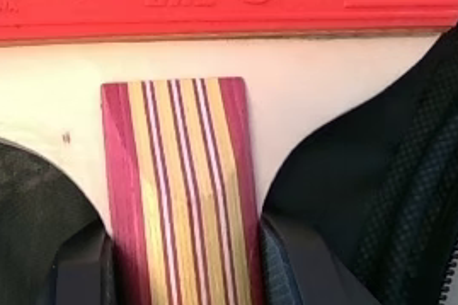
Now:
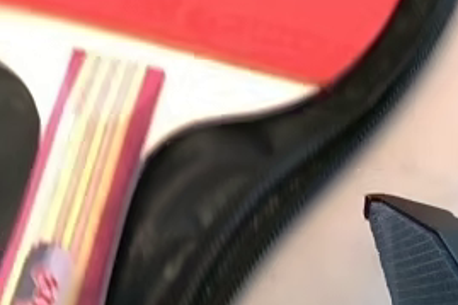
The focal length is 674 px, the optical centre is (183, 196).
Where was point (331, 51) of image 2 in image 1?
out of view
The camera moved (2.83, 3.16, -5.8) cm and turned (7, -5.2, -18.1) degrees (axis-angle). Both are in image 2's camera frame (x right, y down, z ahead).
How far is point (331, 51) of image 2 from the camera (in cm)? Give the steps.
Match in image 1: out of view, so can't triangulate
Estimated depth ~ 17.6 cm
